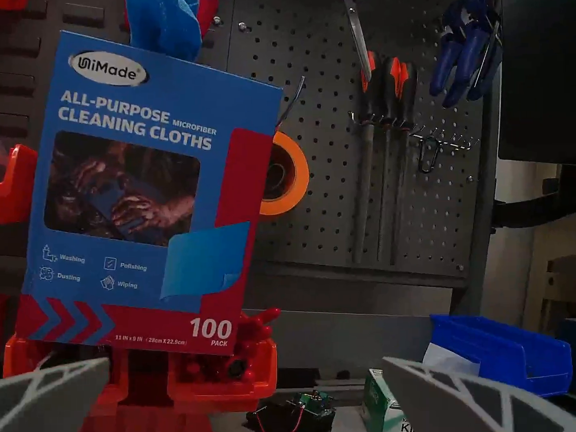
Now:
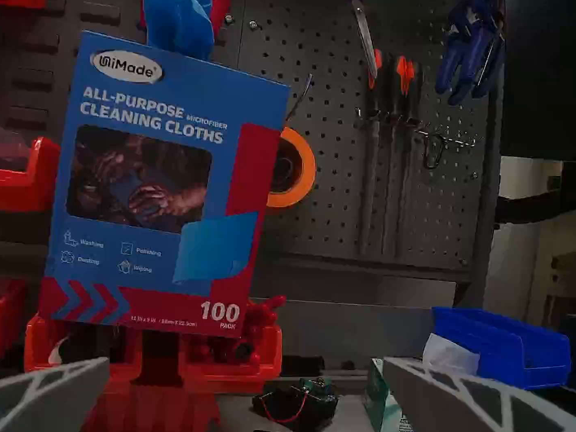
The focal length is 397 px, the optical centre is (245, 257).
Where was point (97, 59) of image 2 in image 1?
[76, 61]
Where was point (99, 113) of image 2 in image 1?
[78, 119]
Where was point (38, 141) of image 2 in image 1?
[16, 149]
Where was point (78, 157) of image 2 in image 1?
[57, 165]
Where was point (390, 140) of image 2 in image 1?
[384, 144]
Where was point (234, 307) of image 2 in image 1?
[226, 323]
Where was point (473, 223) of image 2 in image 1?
[470, 228]
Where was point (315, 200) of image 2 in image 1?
[308, 207]
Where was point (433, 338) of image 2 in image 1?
[432, 348]
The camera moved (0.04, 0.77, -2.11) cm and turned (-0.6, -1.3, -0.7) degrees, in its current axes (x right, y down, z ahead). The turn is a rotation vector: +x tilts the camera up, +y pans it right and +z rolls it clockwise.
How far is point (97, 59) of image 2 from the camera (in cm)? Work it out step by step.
In image 1: (76, 61)
Lens distortion: too large to triangulate
Estimated depth ≈ 29.9 cm
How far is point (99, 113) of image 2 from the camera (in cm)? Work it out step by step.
In image 1: (78, 119)
Lens distortion: small
Corrected for the turn = (78, 119) rotated by (0.6, 1.3, 0.7) degrees = (90, 114)
Disparity in x = 90 - 99 = -9 px, too small to triangulate
Estimated depth ≈ 30.6 cm
